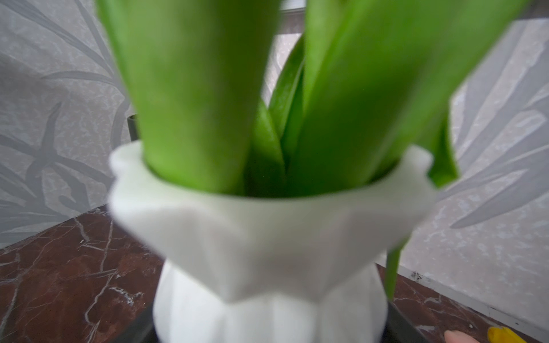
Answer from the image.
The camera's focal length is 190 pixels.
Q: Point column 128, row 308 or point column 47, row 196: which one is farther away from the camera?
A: point column 47, row 196
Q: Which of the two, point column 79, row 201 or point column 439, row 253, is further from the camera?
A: point column 79, row 201
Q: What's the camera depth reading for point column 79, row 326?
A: approx. 25.8 cm
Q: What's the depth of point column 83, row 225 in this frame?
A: approx. 41.8 cm
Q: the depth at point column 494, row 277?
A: approx. 29.6 cm
